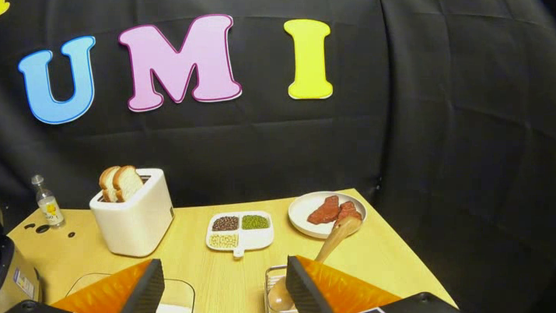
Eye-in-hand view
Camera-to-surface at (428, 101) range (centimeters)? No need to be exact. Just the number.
80
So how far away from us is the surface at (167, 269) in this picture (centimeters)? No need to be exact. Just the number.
45
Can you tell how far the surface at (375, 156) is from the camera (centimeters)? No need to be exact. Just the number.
99
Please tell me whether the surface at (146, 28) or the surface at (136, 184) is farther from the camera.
surface at (146, 28)
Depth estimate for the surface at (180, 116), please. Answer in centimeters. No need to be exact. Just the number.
73
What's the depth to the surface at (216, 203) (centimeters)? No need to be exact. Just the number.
85
